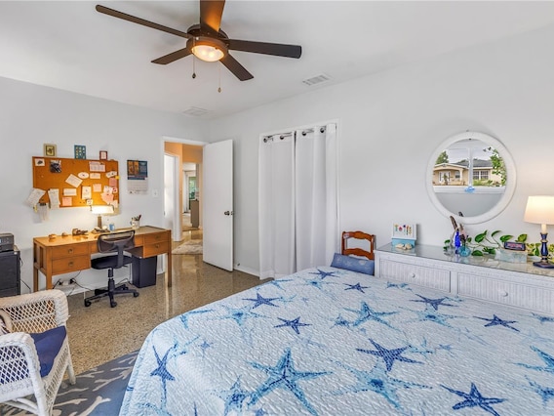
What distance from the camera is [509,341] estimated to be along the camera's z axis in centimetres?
128

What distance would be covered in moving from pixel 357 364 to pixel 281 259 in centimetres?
284

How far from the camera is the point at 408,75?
277cm

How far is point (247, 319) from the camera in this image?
59.1 inches

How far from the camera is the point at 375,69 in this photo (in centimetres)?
289

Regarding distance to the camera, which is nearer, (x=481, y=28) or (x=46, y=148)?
(x=481, y=28)

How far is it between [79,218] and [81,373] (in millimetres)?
2225

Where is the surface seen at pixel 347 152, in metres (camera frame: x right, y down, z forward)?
(0.83, -0.64, 3.24)

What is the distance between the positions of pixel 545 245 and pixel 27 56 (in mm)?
4634

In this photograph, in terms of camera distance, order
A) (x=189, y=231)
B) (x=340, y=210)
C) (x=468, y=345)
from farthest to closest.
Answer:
(x=189, y=231) > (x=340, y=210) > (x=468, y=345)

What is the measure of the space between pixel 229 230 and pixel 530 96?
3.80 metres

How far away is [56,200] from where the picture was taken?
11.2 ft

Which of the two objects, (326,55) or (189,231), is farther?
(189,231)

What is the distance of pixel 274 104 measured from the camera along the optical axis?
3932 millimetres

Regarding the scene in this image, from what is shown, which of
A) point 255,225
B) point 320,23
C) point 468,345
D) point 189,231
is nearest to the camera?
point 468,345

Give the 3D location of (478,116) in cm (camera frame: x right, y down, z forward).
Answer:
(176, -80, 241)

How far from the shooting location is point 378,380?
3.37ft

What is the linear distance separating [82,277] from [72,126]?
1.95 metres

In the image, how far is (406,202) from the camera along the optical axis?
281 centimetres

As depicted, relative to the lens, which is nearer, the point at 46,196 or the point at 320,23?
the point at 320,23

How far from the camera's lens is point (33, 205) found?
327cm

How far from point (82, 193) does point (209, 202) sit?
1834mm

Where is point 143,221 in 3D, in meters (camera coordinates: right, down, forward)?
(-2.00, 0.20, 4.20)
